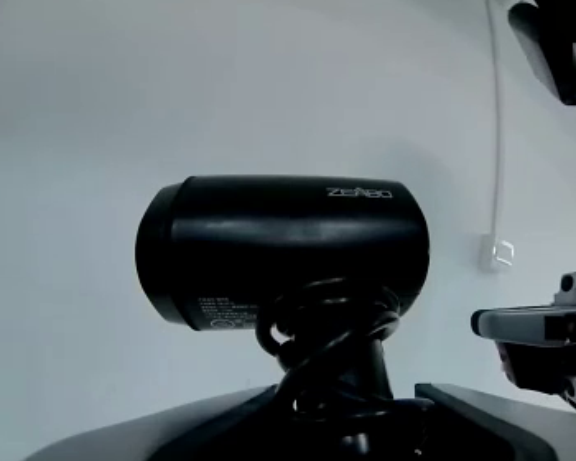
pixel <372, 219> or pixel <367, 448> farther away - pixel <372, 219>
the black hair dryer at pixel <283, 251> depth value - 0.097 metres
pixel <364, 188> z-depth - 0.105 metres
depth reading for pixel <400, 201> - 0.101 metres
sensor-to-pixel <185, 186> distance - 0.111 metres
